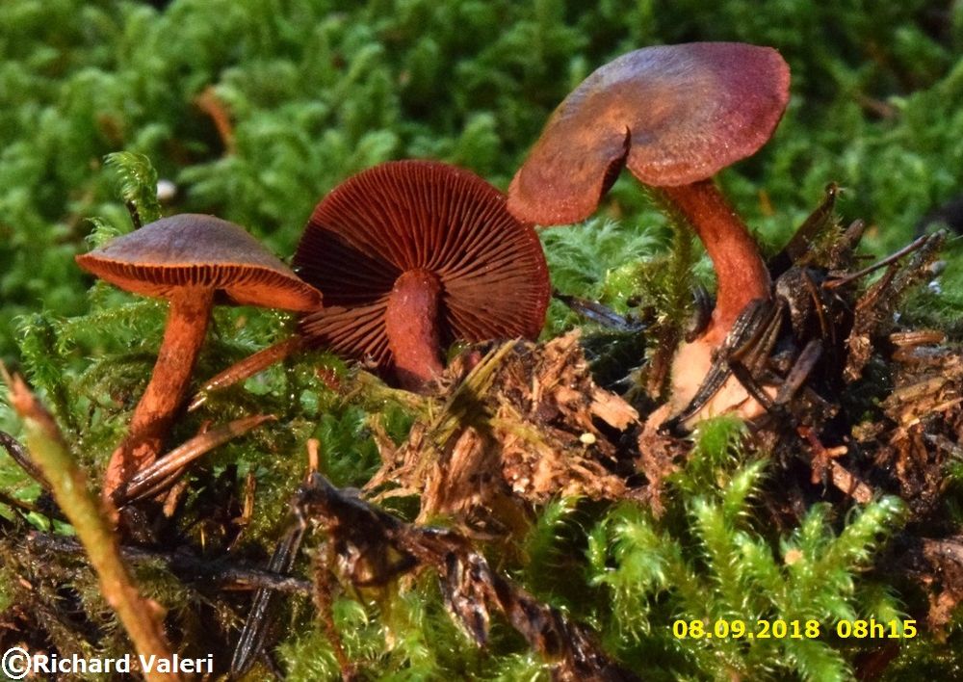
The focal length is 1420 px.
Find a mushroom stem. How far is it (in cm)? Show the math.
Location: (162, 387)
Opposite edges: (108, 499), (204, 287)
Size in pixels = √((204 − 108)² + (499 − 287)²) = 233 px
Real size ≈ 3.2 cm
Distance = focal length × real size ÷ size in pixels = 1420 × 3.2 ÷ 233 = 19.5 cm
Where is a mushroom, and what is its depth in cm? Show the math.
Location: (666, 155)
Opposite edges: (646, 48), (695, 389)
Size in pixels = √((695 − 646)² + (389 − 48)²) = 345 px
Real size ≈ 4.4 cm
Distance = focal length × real size ÷ size in pixels = 1420 × 4.4 ÷ 345 = 18.1 cm
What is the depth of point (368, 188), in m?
0.209
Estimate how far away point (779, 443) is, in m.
0.183
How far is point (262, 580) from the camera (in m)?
0.182
